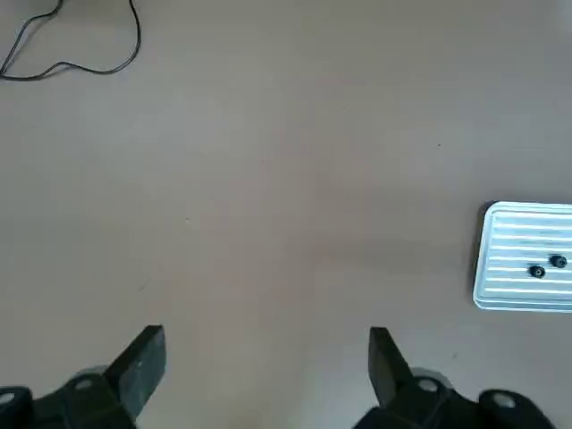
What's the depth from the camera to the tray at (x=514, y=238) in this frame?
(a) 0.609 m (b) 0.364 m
(a)
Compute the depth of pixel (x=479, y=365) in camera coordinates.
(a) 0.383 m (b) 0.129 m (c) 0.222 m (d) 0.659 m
(d)
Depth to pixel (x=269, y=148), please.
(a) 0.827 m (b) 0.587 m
(b)
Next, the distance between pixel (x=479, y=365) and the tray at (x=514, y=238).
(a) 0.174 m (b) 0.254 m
(b)
